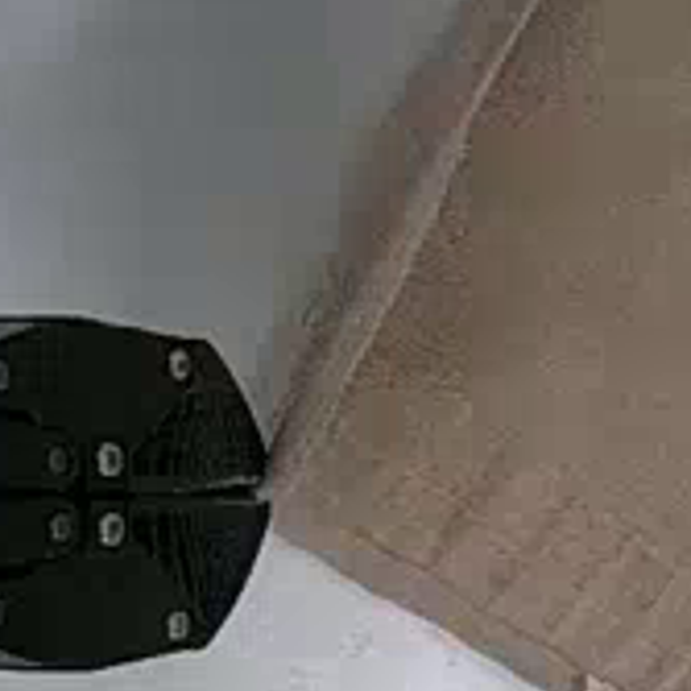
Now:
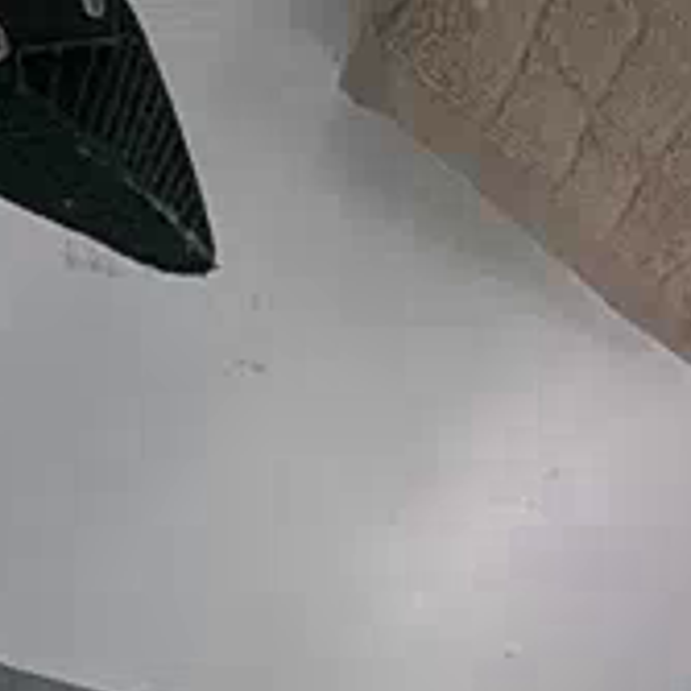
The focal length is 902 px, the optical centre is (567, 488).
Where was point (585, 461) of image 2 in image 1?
out of view
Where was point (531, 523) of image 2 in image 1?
out of view
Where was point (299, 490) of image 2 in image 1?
out of view
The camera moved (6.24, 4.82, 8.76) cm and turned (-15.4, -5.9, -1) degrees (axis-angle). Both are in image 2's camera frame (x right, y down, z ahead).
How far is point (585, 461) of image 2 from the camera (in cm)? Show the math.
Same point in image 1: out of view, so can't triangulate
Depth ~ 33.6 cm
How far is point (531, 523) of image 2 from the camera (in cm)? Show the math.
Same point in image 1: out of view, so can't triangulate
Depth ~ 34.3 cm
